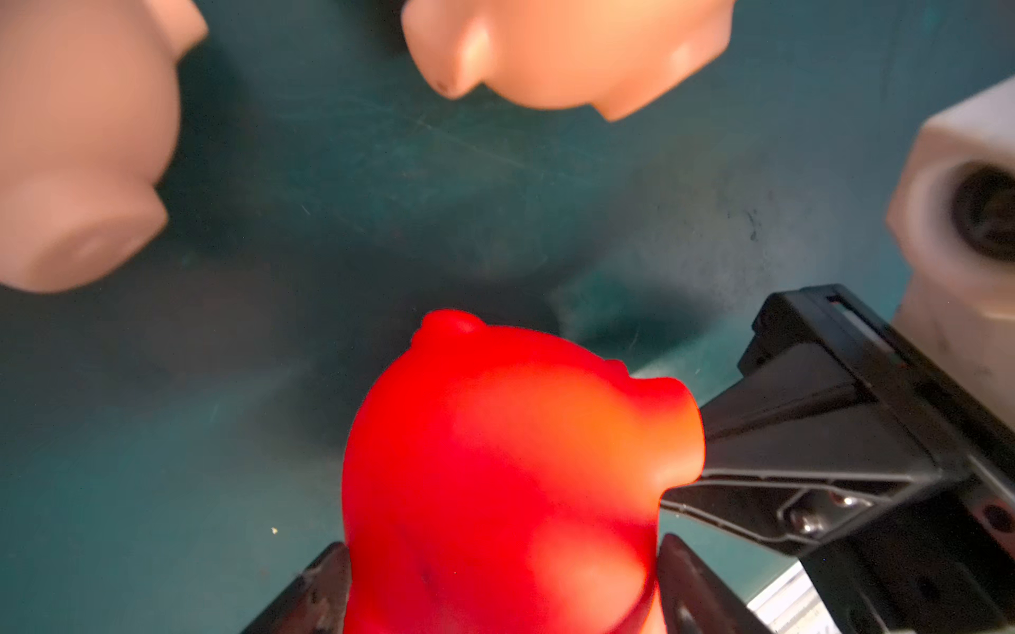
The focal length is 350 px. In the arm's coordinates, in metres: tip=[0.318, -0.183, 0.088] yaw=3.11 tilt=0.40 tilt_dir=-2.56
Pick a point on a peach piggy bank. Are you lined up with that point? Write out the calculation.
Peach piggy bank: at (516, 454)
Where the gripper would land: (502, 529)
Error right in the picture ~ 0.000 m
Error up in the picture ~ 0.025 m
Picture right, in the arm's axes = (cos(yaw), sin(yaw)) = (cos(3.11), sin(3.11)) = (-1.000, 0.032)
Picture up, in the arm's axes = (-sin(yaw), cos(yaw)) = (-0.032, -1.000)
Move = error right * picture right + error up * picture up = 0.000 * (-1.000, 0.032) + 0.025 * (-0.032, -1.000) = (-0.001, -0.025) m
New position = tip + move = (0.318, -0.183) + (-0.001, -0.025) = (0.317, -0.208) m
Distance to move = sqrt((-0.001)**2 + (-0.025)**2) = 0.025 m
Lined up (within 0.02 m)? 0.025 >= 0.02, so no
